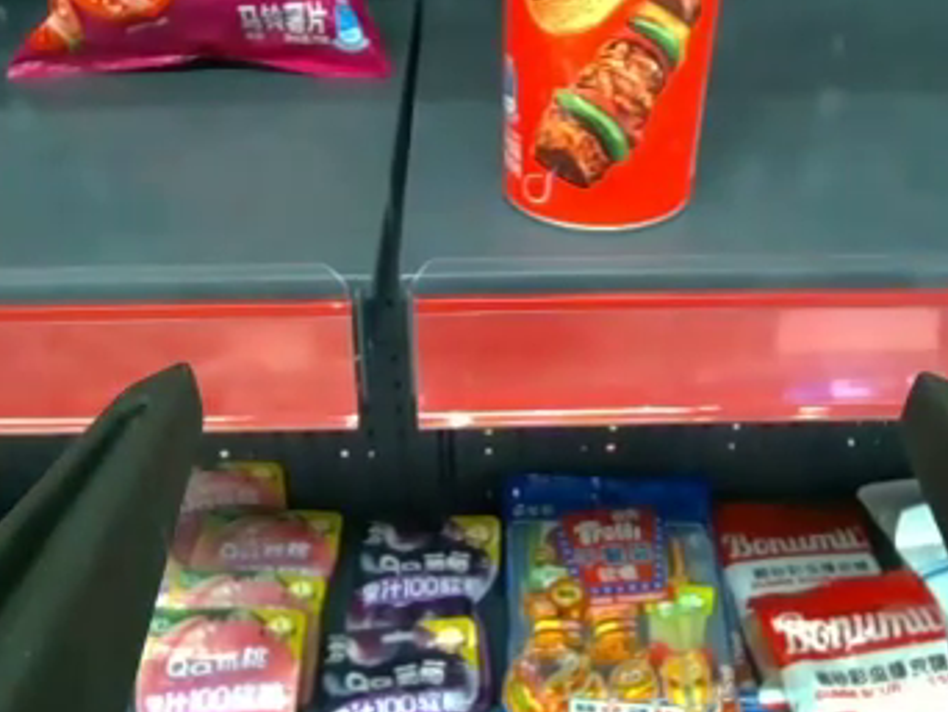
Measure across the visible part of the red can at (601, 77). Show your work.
Real span ≈ 6.0 cm
Opposite edges: (506, 76), (705, 79)
Span in the image = √((705 − 506)² + (79 − 76)²) = 199 px
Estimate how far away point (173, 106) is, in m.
0.377
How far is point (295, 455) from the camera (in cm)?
72.0
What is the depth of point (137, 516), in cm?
10.2
